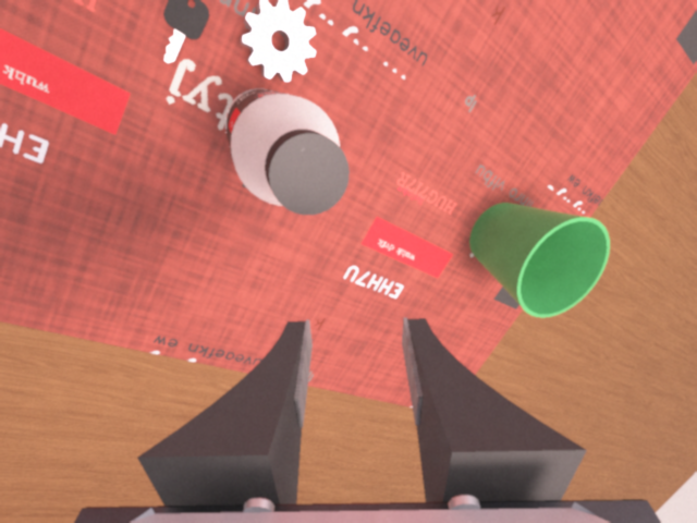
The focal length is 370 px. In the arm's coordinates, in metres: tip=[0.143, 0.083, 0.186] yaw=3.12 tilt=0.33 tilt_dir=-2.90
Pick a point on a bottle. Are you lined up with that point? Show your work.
Bottle: at (293, 158)
Where the gripper would land: (271, 182)
Error right in the picture: about -0.007 m (as if seen from straight overhead; perspective puts the point's pixel right of the landing spot)
Error up in the picture: about 0.047 m
Picture right, in the arm's axes = (cos(yaw), sin(yaw)) = (cos(3.12), sin(3.12)) = (-1.000, 0.022)
Picture up, in the arm's axes = (-sin(yaw), cos(yaw)) = (-0.022, -1.000)
Move = error right * picture right + error up * picture up = -0.007 * (-1.000, 0.022) + 0.047 * (-0.022, -1.000) = (0.006, -0.047) m
Target = tip + move = (0.143, 0.083) + (0.006, -0.047) = (0.149, 0.036) m
Distance to move = sqrt(0.006^2 + (-0.047)^2) = 0.047 m
Lined up (within 0.02 m)? 0.047 >= 0.02, so no
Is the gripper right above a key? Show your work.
Key: at (184, 23)
Where the gripper would land: (271, 182)
Error right in the picture: about -0.039 m
Error up in the picture: about 0.102 m
Picture right, in the arm's axes = (cos(yaw), sin(yaw)) = (cos(3.12), sin(3.12)) = (-1.000, 0.022)
Picture up, in the arm's axes = (-sin(yaw), cos(yaw)) = (-0.022, -1.000)
Move = error right * picture right + error up * picture up = -0.039 * (-1.000, 0.022) + 0.102 * (-0.022, -1.000) = (0.037, -0.103) m
Target = tip + move = (0.143, 0.083) + (0.037, -0.103) = (0.180, -0.020) m
Distance to move = sqrt(0.037^2 + (-0.103)^2) = 0.109 m
Lined up (within 0.02 m)? 0.109 >= 0.02, so no
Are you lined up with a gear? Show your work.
Gear: at (288, 32)
Where the gripper would land: (271, 182)
Error right in the picture: about 0.020 m
Error up in the picture: about 0.096 m
Picture right, in the arm's axes = (cos(yaw), sin(yaw)) = (cos(3.12), sin(3.12)) = (-1.000, 0.022)
Picture up, in the arm's axes = (-sin(yaw), cos(yaw)) = (-0.022, -1.000)
Move = error right * picture right + error up * picture up = 0.020 * (-1.000, 0.022) + 0.096 * (-0.022, -1.000) = (-0.022, -0.096) m
Target = tip + move = (0.143, 0.083) + (-0.022, -0.096) = (0.121, -0.013) m
Distance to move = sqrt((-0.022)^2 + (-0.096)^2) = 0.098 m
Lined up (within 0.02 m)? 0.098 >= 0.02, so no
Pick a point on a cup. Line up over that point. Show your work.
Cup: at (552, 263)
Where the gripper would land: (271, 182)
Error right in the picture: about 0.246 m
Error up in the picture: about -0.094 m
Picture right, in the arm's axes = (cos(yaw), sin(yaw)) = (cos(3.12), sin(3.12)) = (-1.000, 0.022)
Picture up, in the arm's axes = (-sin(yaw), cos(yaw)) = (-0.022, -1.000)
Move = error right * picture right + error up * picture up = 0.246 * (-1.000, 0.022) + (-0.094) * (-0.022, -1.000) = (-0.244, 0.099) m
Target = tip + move = (0.143, 0.083) + (-0.244, 0.099) = (-0.101, 0.182) m
Distance to move = sqrt((-0.244)^2 + 0.099^2) = 0.263 m
Lined up to begin with (within 0.02 m)? 0.263 >= 0.02, so no
